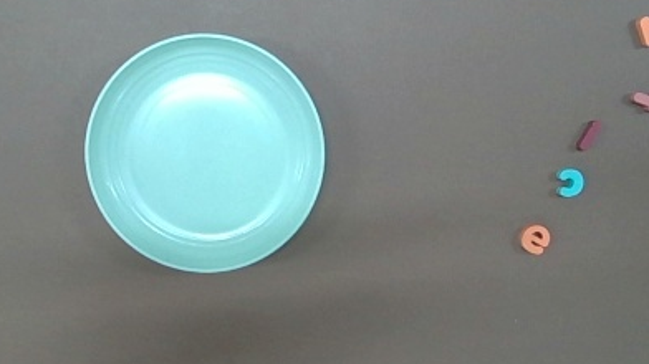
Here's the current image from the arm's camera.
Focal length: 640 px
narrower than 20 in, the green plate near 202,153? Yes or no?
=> yes
